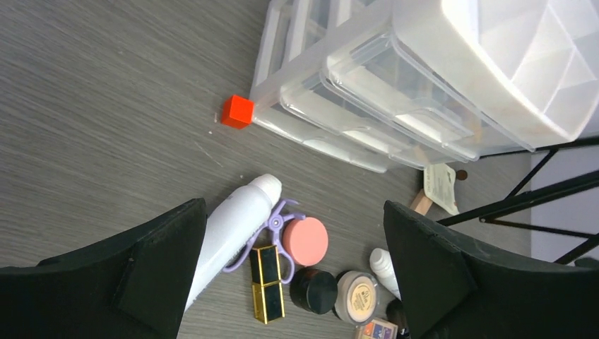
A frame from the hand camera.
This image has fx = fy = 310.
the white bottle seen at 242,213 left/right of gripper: left
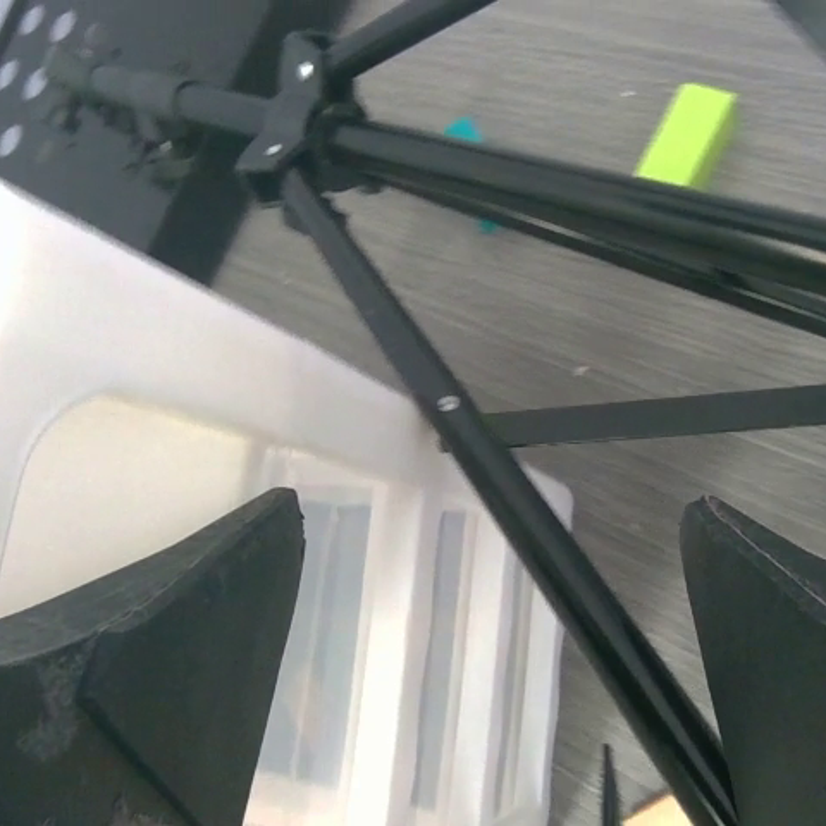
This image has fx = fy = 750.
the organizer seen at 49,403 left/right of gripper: left
